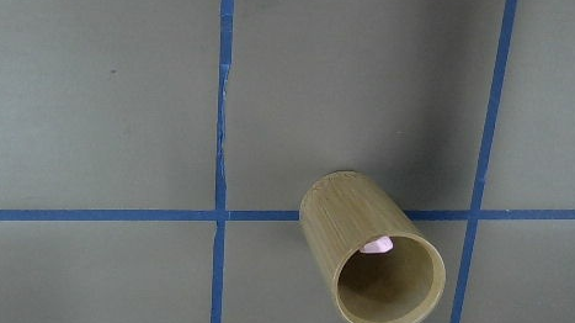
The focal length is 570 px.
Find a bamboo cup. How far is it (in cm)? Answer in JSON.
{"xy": [384, 292], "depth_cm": 45.1}
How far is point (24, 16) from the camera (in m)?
0.455
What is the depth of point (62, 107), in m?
0.479
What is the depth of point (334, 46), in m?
0.478
